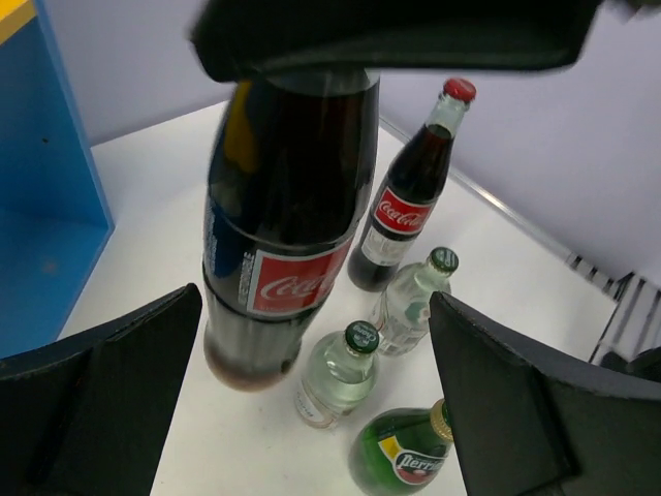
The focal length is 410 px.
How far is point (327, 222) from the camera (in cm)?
14.5
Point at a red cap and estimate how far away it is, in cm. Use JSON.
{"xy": [460, 88], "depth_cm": 34.0}
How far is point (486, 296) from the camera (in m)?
0.57
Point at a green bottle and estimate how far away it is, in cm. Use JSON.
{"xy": [400, 450], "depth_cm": 30.6}
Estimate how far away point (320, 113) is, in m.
0.12
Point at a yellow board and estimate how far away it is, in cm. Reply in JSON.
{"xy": [19, 18], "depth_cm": 28.6}
